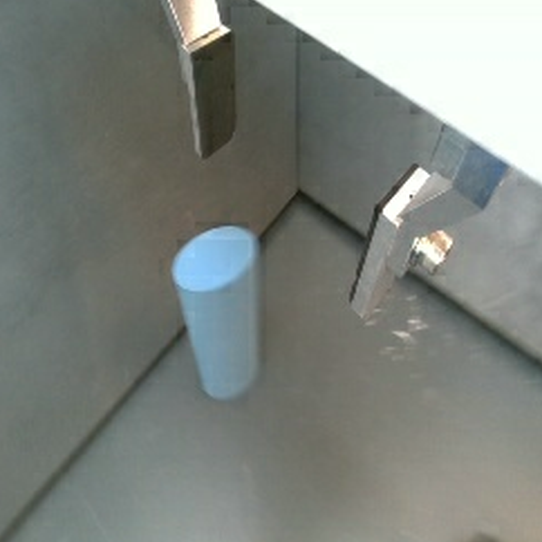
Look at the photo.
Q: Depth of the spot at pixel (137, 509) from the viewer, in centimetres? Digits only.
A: 21.3
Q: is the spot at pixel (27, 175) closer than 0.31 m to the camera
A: yes
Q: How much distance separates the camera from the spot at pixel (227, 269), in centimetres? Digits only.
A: 17.5
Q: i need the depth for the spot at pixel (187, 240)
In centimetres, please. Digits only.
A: 26.8
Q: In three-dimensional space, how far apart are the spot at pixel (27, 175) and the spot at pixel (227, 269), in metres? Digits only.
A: 0.137
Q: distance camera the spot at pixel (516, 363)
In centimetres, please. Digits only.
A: 26.2
